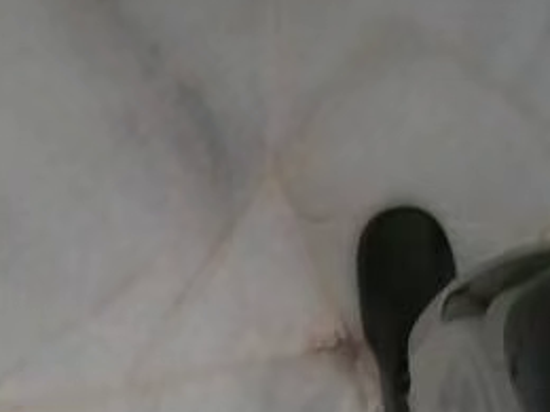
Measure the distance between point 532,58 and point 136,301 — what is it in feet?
1.02

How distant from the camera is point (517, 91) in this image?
59.8cm

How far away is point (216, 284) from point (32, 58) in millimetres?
202

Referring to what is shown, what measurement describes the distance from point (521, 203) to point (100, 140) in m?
0.29

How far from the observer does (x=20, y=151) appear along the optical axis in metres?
0.59

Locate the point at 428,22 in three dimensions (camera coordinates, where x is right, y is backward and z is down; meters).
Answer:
(0.100, -0.595, -0.121)

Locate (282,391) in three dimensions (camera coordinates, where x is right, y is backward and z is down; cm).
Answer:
(0.5, -59.9, 13.0)

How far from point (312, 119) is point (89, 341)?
8.60 inches

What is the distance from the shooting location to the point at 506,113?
1.963 ft

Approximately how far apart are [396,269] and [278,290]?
0.08 meters

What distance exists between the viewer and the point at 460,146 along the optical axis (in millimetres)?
598

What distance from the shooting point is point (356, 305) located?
598 mm

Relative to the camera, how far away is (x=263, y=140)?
0.59m

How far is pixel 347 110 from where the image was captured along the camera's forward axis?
59.5cm

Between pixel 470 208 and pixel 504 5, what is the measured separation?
13.5 cm

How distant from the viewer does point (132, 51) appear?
58.9cm

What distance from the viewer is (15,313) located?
1.945 feet

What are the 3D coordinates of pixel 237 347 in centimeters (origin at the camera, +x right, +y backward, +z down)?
(-2.6, -59.8, 9.9)
